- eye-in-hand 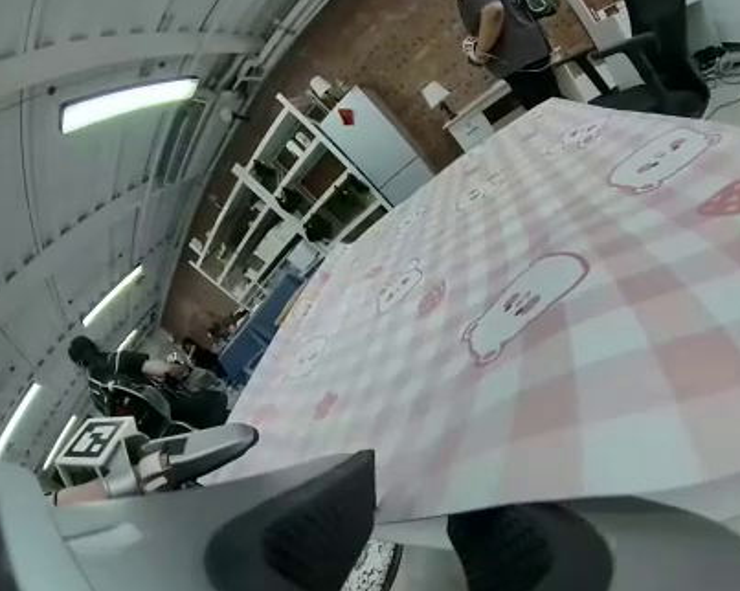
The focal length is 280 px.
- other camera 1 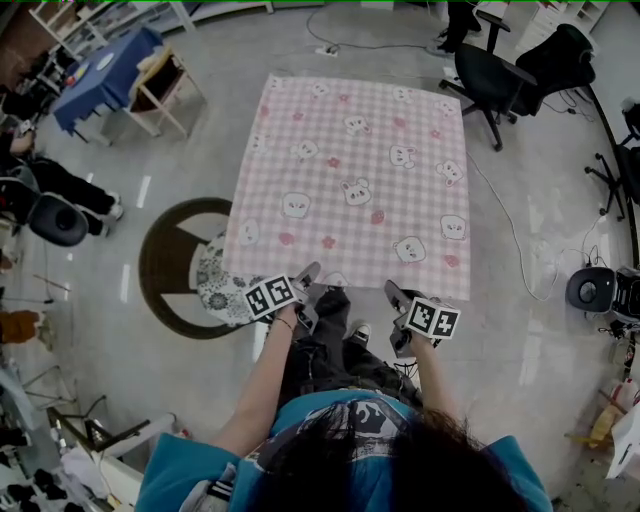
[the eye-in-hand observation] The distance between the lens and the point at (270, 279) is 3.86 metres.
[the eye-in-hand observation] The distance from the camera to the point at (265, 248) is 3.55 metres.
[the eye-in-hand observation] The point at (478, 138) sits 2.19 metres from the camera.
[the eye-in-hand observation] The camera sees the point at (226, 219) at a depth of 3.53 metres.
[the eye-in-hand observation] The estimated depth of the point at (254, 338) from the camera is 1.92 metres.
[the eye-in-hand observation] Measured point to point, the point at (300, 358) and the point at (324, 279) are 0.33 metres apart.
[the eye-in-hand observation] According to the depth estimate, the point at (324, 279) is 0.71 metres from the camera.
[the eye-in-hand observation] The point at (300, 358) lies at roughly 0.41 metres from the camera.
